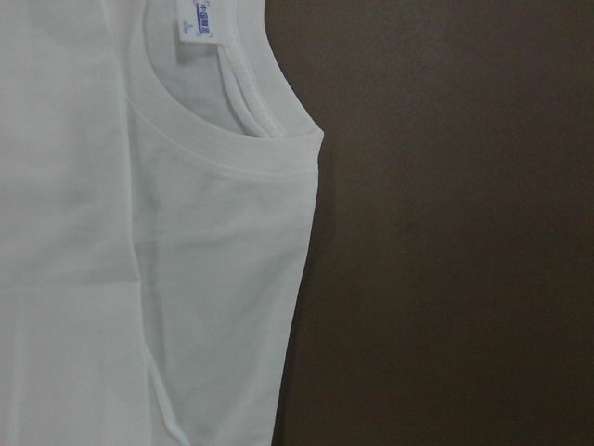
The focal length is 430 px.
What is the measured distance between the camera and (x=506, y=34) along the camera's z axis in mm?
273

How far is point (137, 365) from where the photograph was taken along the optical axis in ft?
0.728

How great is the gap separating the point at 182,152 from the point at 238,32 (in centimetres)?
8.4

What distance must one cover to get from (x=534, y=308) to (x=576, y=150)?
101mm

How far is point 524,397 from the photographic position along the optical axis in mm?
231

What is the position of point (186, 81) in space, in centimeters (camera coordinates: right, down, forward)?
(-6.7, -8.4, 25.6)

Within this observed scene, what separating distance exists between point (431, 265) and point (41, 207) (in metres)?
0.219

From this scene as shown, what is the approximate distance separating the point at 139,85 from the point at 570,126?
0.858 feet

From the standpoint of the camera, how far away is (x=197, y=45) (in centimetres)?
26.0

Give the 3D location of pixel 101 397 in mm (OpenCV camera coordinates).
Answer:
(-100, 89, 218)

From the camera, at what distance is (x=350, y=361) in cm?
23.0

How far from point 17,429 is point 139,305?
8.3 cm

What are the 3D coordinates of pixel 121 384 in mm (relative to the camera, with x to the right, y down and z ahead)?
(-91, 83, 219)

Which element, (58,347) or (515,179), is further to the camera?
(515,179)

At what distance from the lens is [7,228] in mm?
233

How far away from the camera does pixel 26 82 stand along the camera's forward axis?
0.816 feet

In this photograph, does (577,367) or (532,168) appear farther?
(532,168)

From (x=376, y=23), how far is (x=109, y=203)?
19.4 centimetres

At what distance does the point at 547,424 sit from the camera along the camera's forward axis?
228mm

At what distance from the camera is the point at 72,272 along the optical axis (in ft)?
0.752

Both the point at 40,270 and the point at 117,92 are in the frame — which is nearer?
the point at 40,270
